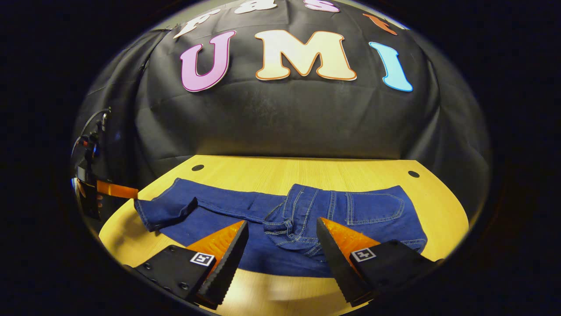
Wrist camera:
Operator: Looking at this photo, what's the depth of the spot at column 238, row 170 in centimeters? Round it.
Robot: Around 50 cm.
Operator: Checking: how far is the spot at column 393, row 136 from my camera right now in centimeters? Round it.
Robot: Around 44 cm.
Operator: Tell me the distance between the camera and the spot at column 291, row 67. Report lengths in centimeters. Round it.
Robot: Around 39 cm.
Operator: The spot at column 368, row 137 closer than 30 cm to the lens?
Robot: No.
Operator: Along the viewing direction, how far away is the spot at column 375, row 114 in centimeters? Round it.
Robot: Around 42 cm.
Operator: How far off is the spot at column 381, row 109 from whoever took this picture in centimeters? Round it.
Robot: Around 41 cm.
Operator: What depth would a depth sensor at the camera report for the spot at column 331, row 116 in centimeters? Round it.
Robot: Around 46 cm.
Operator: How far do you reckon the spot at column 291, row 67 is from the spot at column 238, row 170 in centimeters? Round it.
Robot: Around 47 cm.
